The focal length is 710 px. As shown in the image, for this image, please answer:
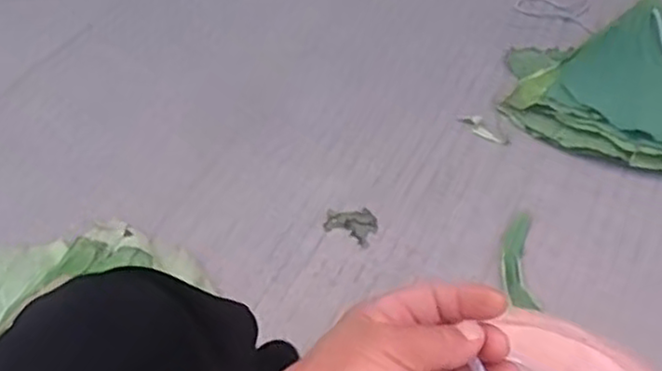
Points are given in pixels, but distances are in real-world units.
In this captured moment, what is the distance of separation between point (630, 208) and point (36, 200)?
97.1 centimetres

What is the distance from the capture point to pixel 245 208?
3.484ft

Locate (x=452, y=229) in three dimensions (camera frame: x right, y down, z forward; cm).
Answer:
(17.2, 6.2, 101.3)

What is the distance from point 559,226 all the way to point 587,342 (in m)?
0.337

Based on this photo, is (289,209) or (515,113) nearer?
(289,209)

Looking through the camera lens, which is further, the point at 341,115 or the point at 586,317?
the point at 341,115

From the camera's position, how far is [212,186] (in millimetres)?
1091

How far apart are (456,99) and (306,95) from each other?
257 millimetres

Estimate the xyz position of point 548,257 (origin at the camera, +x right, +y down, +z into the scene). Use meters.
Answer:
(0.301, 0.099, 0.985)

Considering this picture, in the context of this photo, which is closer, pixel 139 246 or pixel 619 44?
pixel 139 246

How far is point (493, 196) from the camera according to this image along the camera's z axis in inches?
41.48

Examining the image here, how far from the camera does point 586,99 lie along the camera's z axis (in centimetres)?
115.1

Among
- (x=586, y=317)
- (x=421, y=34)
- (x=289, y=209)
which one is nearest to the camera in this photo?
(x=586, y=317)

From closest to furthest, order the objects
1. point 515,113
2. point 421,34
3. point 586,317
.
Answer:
1. point 586,317
2. point 515,113
3. point 421,34

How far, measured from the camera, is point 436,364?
0.333 metres

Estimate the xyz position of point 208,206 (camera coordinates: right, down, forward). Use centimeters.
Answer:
(-18.3, 3.2, 106.8)

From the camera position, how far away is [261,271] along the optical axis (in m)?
0.989

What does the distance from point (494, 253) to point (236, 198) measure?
1.264 ft

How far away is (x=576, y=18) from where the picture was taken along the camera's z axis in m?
1.364

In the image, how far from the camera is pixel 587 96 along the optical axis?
3.800ft

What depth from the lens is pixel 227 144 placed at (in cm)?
113.8

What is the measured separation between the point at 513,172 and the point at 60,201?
2.559 feet

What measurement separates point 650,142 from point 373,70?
0.474m
